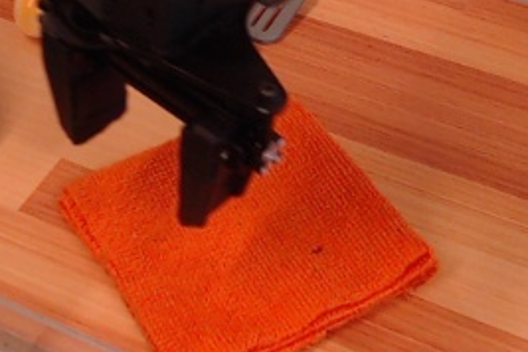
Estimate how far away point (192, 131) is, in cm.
36.5
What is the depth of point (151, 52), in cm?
36.4
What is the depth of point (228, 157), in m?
0.370
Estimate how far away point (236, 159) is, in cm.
37.4
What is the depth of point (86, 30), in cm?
39.7
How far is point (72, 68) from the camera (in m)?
0.402
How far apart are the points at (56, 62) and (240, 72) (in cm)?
7.4
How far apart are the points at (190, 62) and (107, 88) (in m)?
0.070
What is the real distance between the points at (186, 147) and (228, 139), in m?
0.016
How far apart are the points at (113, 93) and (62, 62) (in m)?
0.035
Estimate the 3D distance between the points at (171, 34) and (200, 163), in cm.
4.1
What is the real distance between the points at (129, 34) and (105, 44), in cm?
2.7
